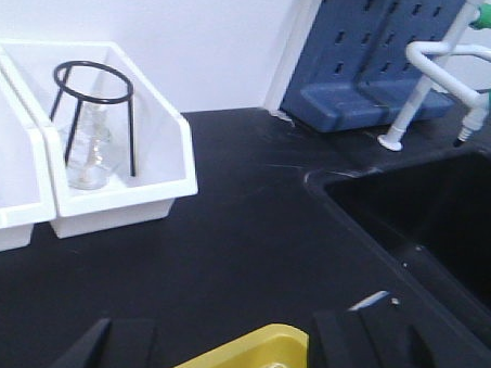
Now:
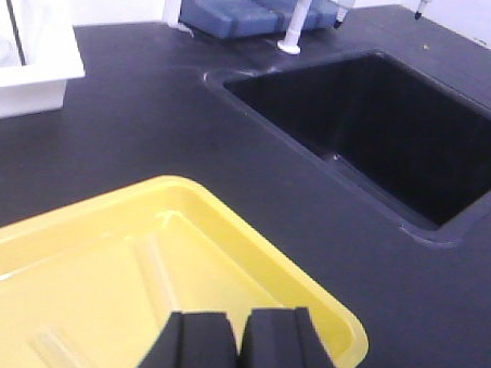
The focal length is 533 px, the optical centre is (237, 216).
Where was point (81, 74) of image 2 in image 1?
[193, 191]
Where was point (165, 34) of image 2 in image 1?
[265, 123]
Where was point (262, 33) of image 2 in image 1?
[365, 126]
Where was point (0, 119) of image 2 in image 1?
[106, 231]
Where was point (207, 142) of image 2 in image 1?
[310, 266]
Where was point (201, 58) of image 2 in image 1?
[301, 153]
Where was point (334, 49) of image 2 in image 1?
[436, 145]
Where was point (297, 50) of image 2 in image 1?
[399, 147]
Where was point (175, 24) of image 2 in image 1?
[275, 111]
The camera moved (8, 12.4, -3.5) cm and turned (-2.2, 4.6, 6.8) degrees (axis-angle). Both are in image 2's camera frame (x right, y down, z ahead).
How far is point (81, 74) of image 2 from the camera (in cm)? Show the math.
Match in image 1: (193, 191)
Lens distortion: small
Corrected for the turn = (193, 191) rotated by (2.2, -4.6, -6.8) degrees = (146, 178)
Disparity in y = 178 − 74 = 104 px
Pixels from centre = 178 − 216 = -38 px
Depth = (focal length × move down − pixels from centre × move ahead) ÷ disparity = (533 × 12.4 − (-38) × (-3.5)) ÷ 104 = (6609.2 − 133) ÷ 104 = 6476.2 ÷ 104 = 62.3 cm
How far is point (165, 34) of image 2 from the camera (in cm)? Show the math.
Match in image 1: (265, 123)
Lens distortion: small
Corrected for the turn = (265, 123) rotated by (2.2, -4.6, -6.8) degrees = (210, 102)
Disparity in y = 102 − 34 = 68 px
Pixels from centre = 102 − 216 = -114 px
Depth = (focal length × move down − pixels from centre × move ahead) ÷ disparity = (533 × 12.4 − (-114) × (-3.5)) ÷ 68 = (6609.2 − 399) ÷ 68 = 6210.2 ÷ 68 = 91.3 cm
